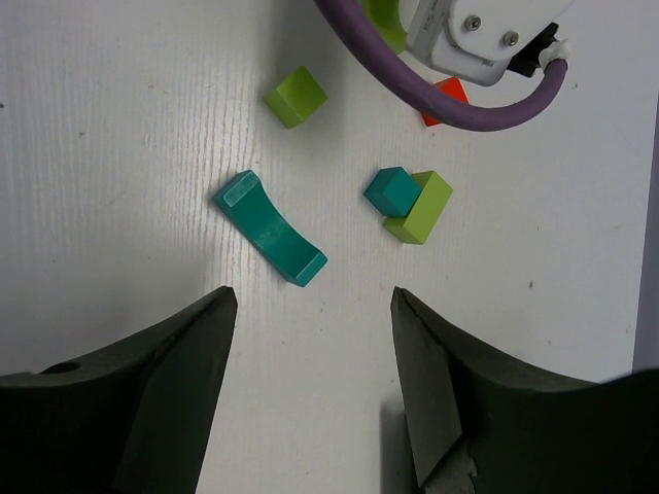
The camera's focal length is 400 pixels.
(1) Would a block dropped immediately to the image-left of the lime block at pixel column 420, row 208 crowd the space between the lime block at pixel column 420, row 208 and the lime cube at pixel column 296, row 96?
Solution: yes
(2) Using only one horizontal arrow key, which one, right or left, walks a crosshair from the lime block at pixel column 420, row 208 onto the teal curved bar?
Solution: left
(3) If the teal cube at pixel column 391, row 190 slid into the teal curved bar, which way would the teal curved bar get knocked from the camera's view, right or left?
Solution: left
